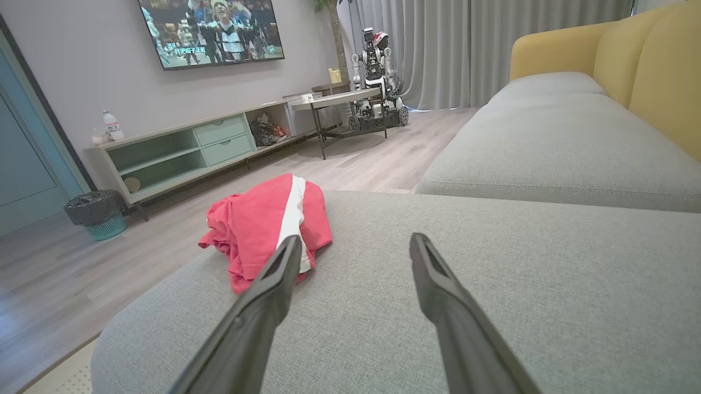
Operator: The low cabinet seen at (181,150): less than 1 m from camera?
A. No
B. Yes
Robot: A. No
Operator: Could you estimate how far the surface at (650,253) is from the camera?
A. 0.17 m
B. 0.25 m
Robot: B. 0.25 m
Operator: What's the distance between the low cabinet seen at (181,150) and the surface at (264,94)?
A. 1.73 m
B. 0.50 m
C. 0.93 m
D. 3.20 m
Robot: C. 0.93 m
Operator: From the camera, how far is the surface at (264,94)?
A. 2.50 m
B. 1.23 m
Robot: A. 2.50 m
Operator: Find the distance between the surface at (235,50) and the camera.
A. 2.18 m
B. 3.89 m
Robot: A. 2.18 m
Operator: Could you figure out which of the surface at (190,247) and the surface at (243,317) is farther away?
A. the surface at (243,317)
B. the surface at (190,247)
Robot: B. the surface at (190,247)
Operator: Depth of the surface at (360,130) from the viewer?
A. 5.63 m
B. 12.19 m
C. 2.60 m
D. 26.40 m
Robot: C. 2.60 m
